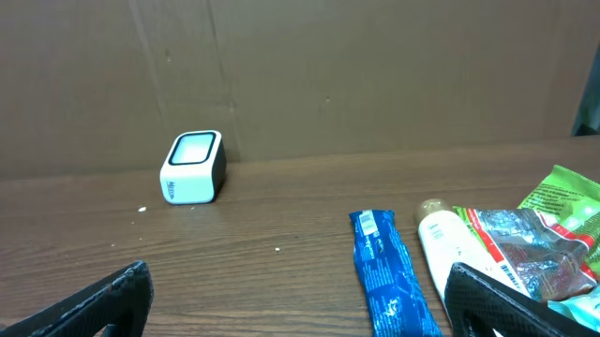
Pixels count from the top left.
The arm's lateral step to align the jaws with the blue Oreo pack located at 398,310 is 0.084 meters right.
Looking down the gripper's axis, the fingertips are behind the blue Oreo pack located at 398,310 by 0.108 meters.
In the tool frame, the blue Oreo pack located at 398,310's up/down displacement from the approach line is 0.142 meters down.
